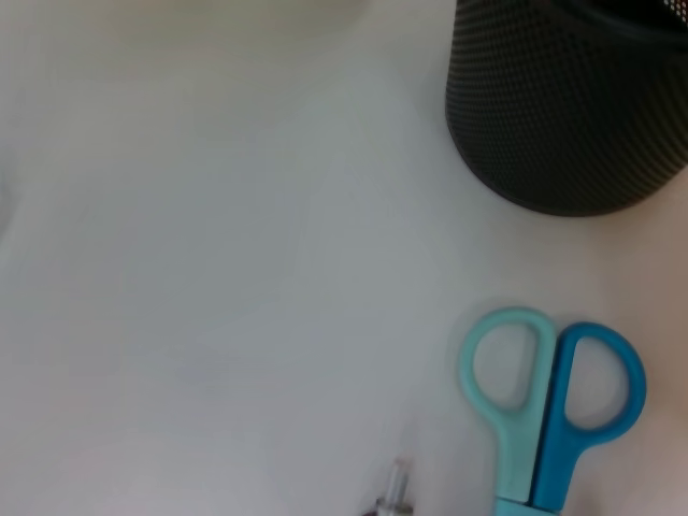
(1) How far from the spot at 375,372 is the spot at 39,144, in centimetres?
Solution: approximately 13.7 cm
(2) How far off is the spot at 69,261 from the spot at 364,412, in centimetres?
Solution: approximately 10.7 cm
(3) i need the depth for the spot at 361,148
In centimetres, please.
Solution: approximately 21.2 cm
